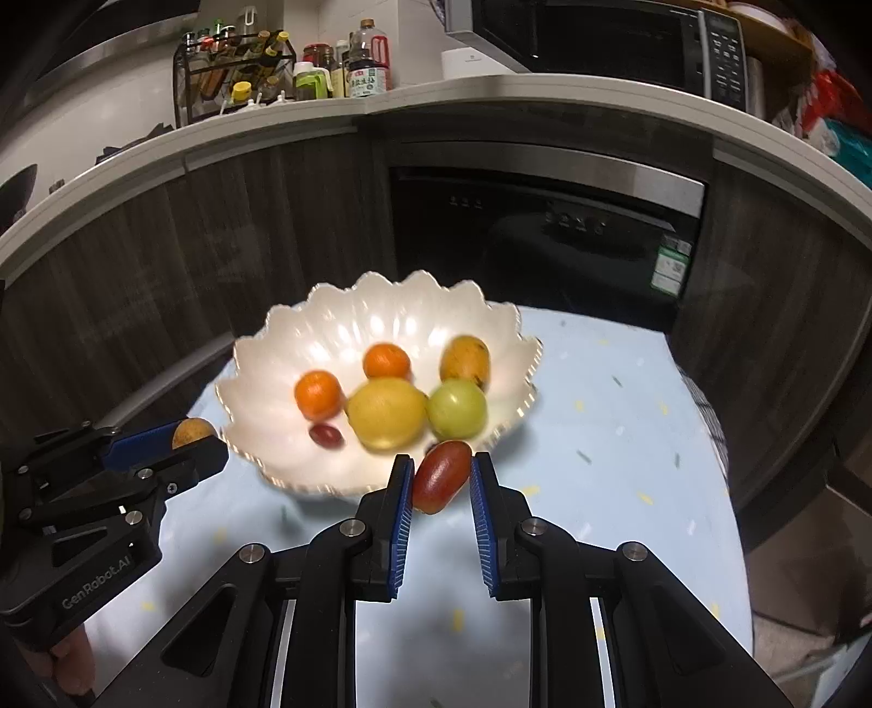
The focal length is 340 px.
How wide is the smooth red oval fruit at pixel <446, 465> where the fingers would close on it?
0.7 inches
At what distance from the camera does the smooth red oval fruit at pixel <446, 465> appear?
A) 4.5 inches
B) 9.6 inches
C) 2.1 inches
A
What's the distance from my viewpoint to the scalloped white bowl?
A) 14.2 inches
B) 20.4 inches
A
What's the camera's distance to the green fruit at pixel <455, 407>?
A) 14.1 inches
B) 10.0 inches
B
